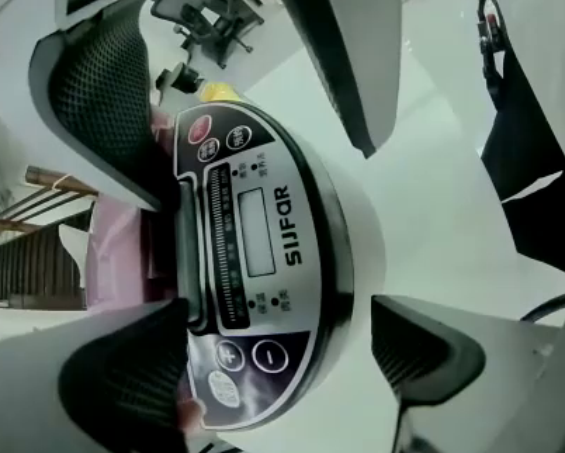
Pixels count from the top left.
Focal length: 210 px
Given the black button panel at (249, 374) and the point at (399, 246), return the one closer to the camera. black button panel at (249, 374)
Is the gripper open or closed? The gripper is open.
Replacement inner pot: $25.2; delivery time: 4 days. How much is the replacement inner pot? The replacement inner pot costs $25.2.
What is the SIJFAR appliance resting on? A white surface
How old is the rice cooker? I can't tell its age from the photo.
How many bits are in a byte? Eight bits
